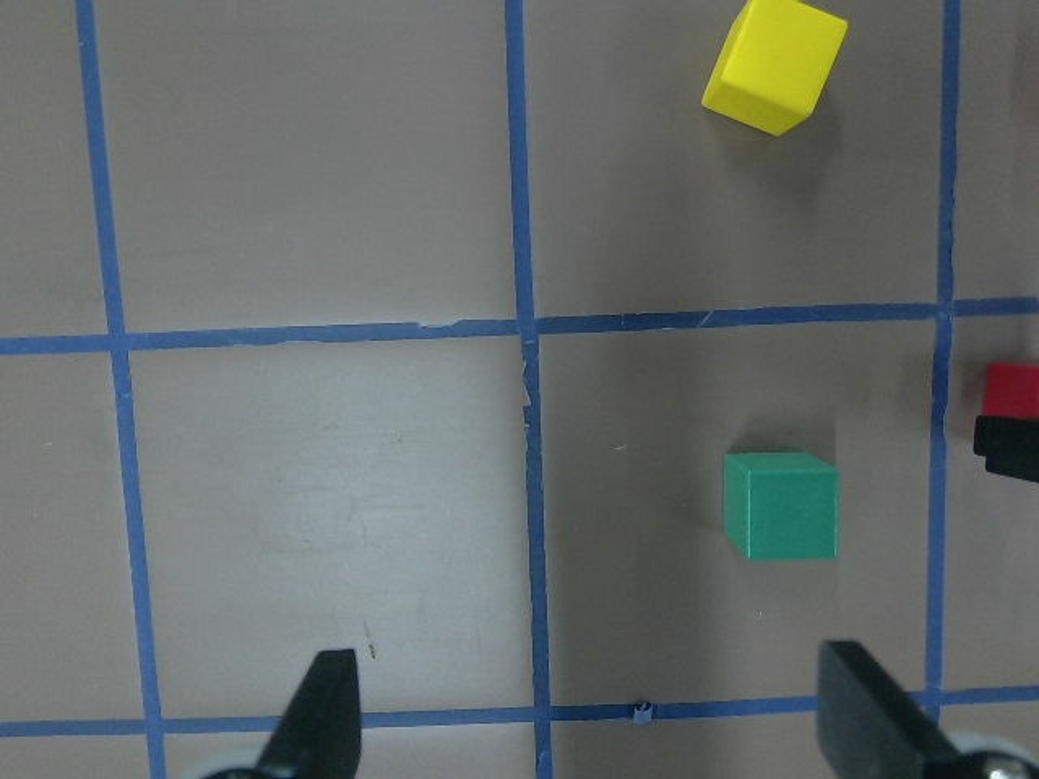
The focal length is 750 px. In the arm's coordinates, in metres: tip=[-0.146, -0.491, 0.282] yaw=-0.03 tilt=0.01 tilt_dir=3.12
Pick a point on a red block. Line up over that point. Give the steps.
Red block: pixel (1012, 385)
Spot straight below the gripper: (548, 437)
Error right in the picture ≈ 0.259 m
Error up in the picture ≈ 0.032 m
Picture right, in the arm's axes = (cos(yaw), sin(yaw)) = (cos(-0.03), sin(-0.03)) = (1.000, -0.030)
Picture up, in the arm's axes = (-sin(yaw), cos(yaw)) = (0.030, 1.000)
Move = error right × picture right + error up × picture up = 0.259 × (1.000, -0.030) + 0.032 × (0.030, 1.000) = (0.260, 0.024) m
Target = tip + move = (-0.146, -0.491) + (0.260, 0.024) = (0.114, -0.467) m
Distance to move = √(0.260² + 0.024²) = 0.261 m
Lined up already (within 0.02 m)? 0.261 ≥ 0.02, so no
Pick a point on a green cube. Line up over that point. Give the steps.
Green cube: pixel (781, 494)
Spot straight below the gripper: (548, 437)
Error right in the picture ≈ 0.123 m
Error up in the picture ≈ -0.023 m
Picture right, in the arm's axes = (cos(yaw), sin(yaw)) = (cos(-0.03), sin(-0.03)) = (1.000, -0.030)
Picture up, in the arm's axes = (-sin(yaw), cos(yaw)) = (0.030, 1.000)
Move = error right × picture right + error up × picture up = 0.123 × (1.000, -0.030) + (-0.023) × (0.030, 1.000) = (0.122, -0.027) m
Target = tip + move = (-0.146, -0.491) + (0.122, -0.027) = (-0.024, -0.518) m
Distance to move = √(0.122² + (-0.027)²) = 0.125 m
Lined up already (within 0.02 m)? 0.125 ≥ 0.02, so no
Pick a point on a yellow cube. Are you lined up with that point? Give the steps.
Yellow cube: pixel (781, 47)
Spot straight below the gripper: (548, 437)
Error right in the picture ≈ 0.115 m
Error up in the picture ≈ 0.204 m
Picture right, in the arm's axes = (cos(yaw), sin(yaw)) = (cos(-0.03), sin(-0.03)) = (1.000, -0.030)
Picture up, in the arm's axes = (-sin(yaw), cos(yaw)) = (0.030, 1.000)
Move = error right × picture right + error up × picture up = 0.115 × (1.000, -0.030) + 0.204 × (0.030, 1.000) = (0.121, 0.201) m
Target = tip + move = (-0.146, -0.491) + (0.121, 0.201) = (-0.025, -0.290) m
Distance to move = √(0.121² + 0.201²) = 0.235 m
Lined up (within 0.02 m)? 0.235 ≥ 0.02, so no
